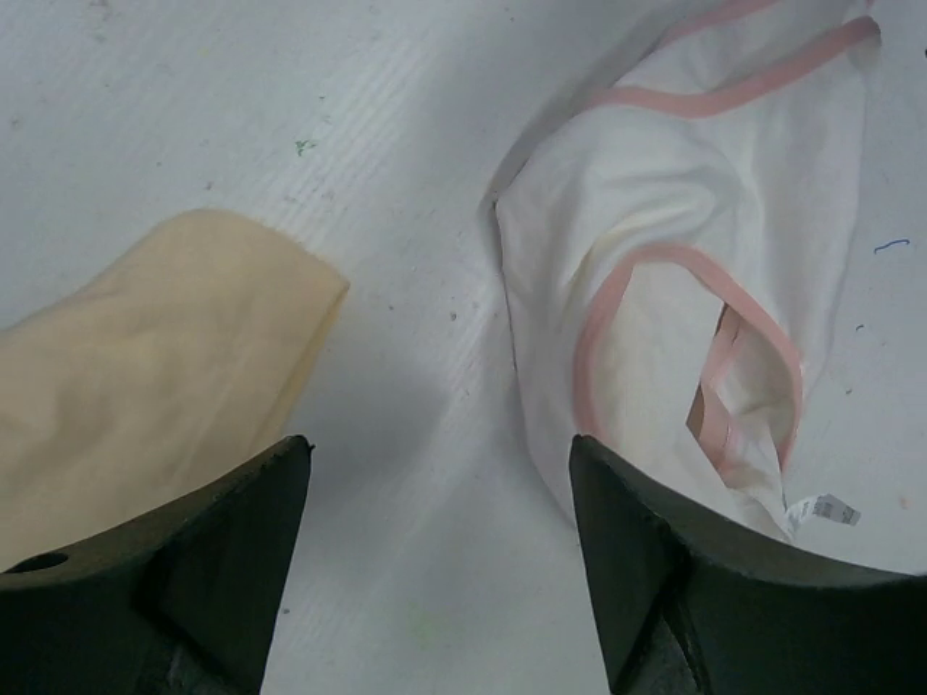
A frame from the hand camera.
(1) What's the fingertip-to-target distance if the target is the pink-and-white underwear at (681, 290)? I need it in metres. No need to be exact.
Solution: 0.12m away.
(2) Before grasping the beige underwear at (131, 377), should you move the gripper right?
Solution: No.
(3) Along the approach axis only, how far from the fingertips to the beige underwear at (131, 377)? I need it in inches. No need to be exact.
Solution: Still 1in.
